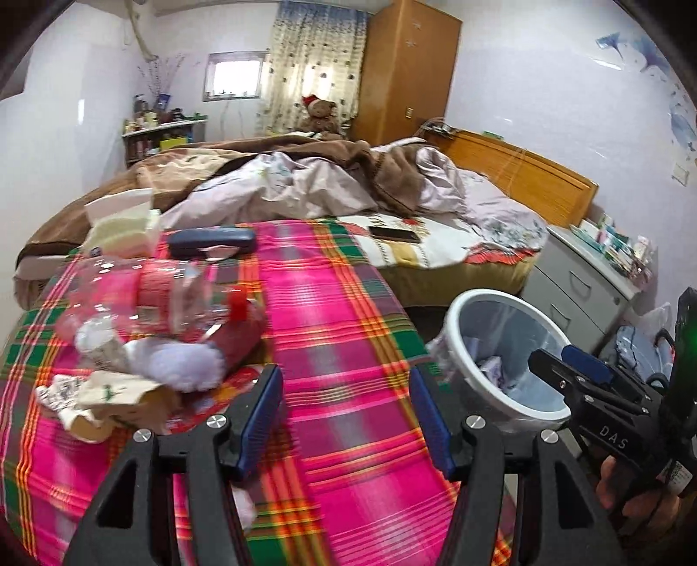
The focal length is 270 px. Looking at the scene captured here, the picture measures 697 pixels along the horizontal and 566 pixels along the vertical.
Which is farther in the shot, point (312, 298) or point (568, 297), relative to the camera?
point (568, 297)

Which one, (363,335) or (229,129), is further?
(229,129)

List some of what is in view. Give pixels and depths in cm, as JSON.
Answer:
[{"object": "bin", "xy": [500, 300], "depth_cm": 39.3}]

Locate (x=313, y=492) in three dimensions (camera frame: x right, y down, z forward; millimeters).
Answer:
(-22, 136, 156)

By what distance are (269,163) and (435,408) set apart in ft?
2.57

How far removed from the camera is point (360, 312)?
12.50 inches

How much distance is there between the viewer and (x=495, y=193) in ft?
3.50

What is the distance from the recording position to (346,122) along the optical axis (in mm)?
2185

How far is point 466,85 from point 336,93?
1226mm

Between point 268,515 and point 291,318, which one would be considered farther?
point 291,318

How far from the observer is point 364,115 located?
1.92 meters

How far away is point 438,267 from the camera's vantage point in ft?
2.36

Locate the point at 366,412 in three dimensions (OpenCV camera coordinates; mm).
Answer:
(19, 96, 217)

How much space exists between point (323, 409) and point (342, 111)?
2.68 meters

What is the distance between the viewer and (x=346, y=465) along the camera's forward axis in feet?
0.58

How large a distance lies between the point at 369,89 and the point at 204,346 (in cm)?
246.0

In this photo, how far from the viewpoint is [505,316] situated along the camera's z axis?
0.40m

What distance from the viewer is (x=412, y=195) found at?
37.10 inches
